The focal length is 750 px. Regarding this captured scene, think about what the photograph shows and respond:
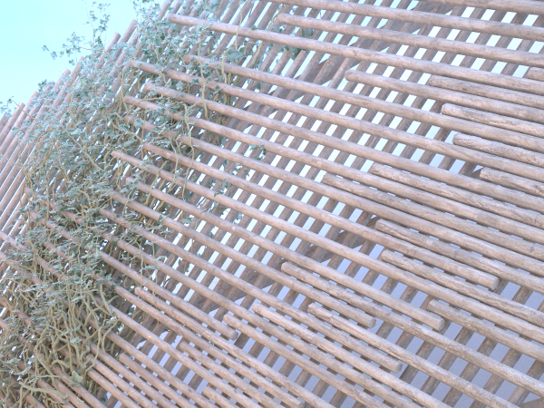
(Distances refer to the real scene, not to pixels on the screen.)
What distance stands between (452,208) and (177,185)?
3.97ft

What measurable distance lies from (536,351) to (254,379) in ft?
2.81

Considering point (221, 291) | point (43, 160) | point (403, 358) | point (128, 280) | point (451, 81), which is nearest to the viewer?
point (403, 358)

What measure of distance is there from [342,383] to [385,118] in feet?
3.18

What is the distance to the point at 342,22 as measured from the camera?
3.13 metres

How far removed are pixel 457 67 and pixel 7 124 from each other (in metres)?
2.58

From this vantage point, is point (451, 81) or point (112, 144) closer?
point (451, 81)

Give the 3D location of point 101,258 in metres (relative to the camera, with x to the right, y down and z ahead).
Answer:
(-0.68, 0.21, 3.10)

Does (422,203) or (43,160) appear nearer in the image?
(422,203)

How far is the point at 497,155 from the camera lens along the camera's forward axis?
2309 mm

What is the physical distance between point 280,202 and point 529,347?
1075 millimetres

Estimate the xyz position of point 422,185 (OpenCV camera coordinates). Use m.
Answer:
(0.44, -0.05, 2.38)

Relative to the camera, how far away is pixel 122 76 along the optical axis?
3.56 meters

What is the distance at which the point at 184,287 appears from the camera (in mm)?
2819

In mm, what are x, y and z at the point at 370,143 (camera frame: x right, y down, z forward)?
(321, -179, 2692)

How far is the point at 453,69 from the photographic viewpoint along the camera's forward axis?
2570 millimetres

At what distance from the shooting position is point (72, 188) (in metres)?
3.49

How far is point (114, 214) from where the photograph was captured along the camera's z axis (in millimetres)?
3199

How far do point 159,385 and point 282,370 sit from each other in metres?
0.47

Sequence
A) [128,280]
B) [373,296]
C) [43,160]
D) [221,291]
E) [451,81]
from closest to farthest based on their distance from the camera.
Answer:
1. [373,296]
2. [451,81]
3. [221,291]
4. [128,280]
5. [43,160]

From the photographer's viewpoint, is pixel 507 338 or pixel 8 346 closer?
pixel 507 338

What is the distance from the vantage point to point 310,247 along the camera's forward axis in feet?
8.67

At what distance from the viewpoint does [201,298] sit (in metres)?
2.80
